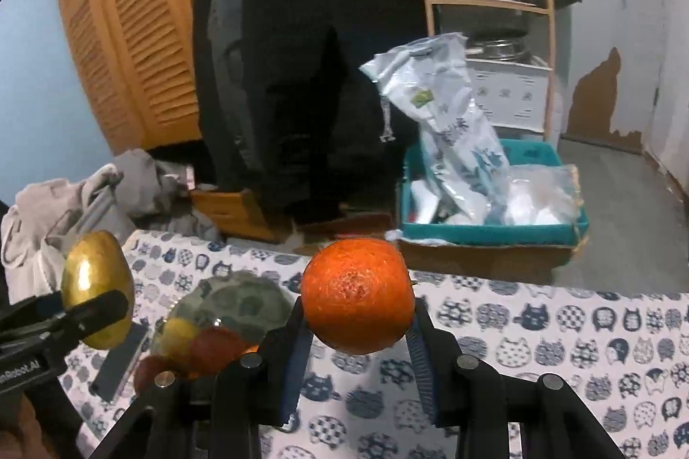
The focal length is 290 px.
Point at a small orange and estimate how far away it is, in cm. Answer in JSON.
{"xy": [356, 291], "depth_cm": 9.1}
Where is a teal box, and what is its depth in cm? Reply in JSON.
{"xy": [520, 151], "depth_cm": 59.5}
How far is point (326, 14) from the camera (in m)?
0.421
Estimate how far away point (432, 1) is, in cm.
49.0
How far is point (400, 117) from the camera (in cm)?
55.6
